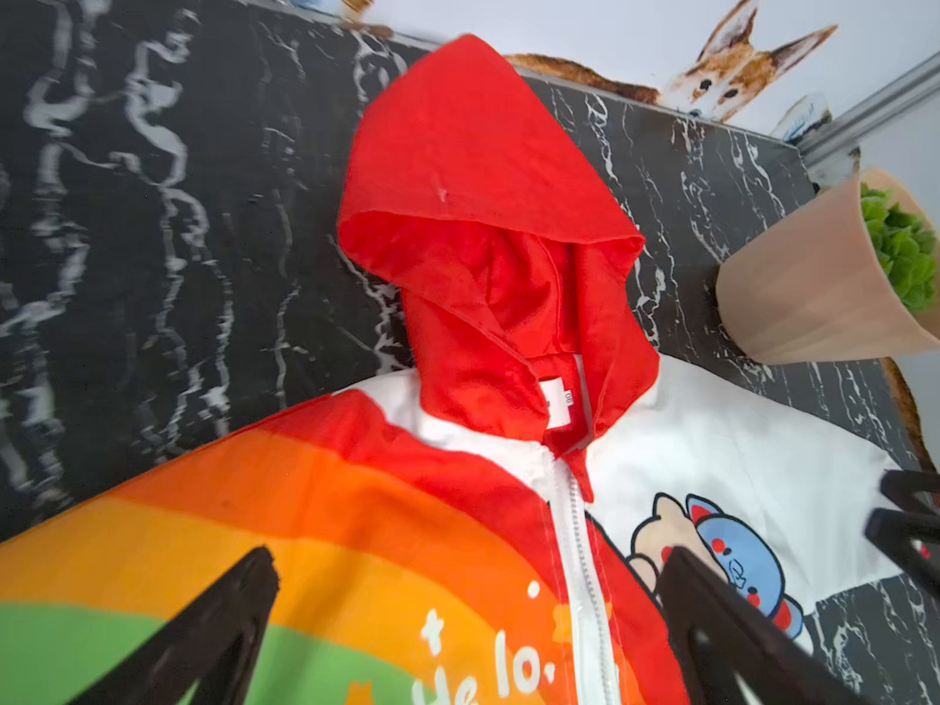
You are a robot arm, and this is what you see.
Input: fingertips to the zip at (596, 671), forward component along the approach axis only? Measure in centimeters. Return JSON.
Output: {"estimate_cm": 6.1}
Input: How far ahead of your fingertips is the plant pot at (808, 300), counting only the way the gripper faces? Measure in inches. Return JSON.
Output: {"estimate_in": 8.7}
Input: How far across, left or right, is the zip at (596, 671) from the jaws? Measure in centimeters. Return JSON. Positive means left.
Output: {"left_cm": -7.1}
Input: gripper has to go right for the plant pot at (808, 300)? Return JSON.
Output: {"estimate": true}
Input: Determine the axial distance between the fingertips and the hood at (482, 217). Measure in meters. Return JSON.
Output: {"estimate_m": 0.189}
